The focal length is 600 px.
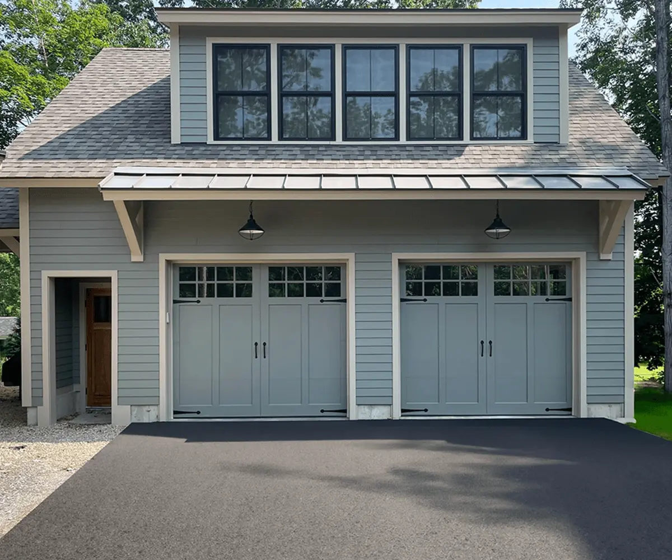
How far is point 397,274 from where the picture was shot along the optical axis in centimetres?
797

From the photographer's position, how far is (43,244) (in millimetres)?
7832

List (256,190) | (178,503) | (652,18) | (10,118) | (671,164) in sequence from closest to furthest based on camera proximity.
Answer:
(178,503)
(256,190)
(671,164)
(652,18)
(10,118)

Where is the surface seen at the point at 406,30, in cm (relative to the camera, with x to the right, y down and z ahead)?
(100, -351, 845)

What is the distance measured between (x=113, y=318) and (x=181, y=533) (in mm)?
4312

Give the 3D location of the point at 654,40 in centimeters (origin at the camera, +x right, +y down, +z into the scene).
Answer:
(668, -503, 1256)

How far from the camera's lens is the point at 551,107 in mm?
8477

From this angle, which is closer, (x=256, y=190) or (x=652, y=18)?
(x=256, y=190)

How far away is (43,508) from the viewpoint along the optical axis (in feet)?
15.3

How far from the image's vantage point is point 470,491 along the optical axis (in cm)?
501

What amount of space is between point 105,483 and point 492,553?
337 centimetres

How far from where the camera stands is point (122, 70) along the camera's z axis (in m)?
10.2

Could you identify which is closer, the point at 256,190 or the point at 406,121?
the point at 256,190

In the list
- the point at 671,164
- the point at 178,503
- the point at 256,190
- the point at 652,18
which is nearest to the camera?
the point at 178,503

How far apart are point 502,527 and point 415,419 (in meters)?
3.75

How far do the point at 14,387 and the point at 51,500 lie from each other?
28.5 feet

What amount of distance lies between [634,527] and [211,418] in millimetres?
5358

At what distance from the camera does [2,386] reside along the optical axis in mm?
12438

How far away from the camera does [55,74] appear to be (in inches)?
687

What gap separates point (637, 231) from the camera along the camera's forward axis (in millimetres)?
13109

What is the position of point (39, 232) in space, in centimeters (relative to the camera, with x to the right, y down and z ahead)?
(-387, -62, 782)

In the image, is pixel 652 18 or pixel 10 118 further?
pixel 10 118

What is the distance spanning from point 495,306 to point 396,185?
88.5 inches
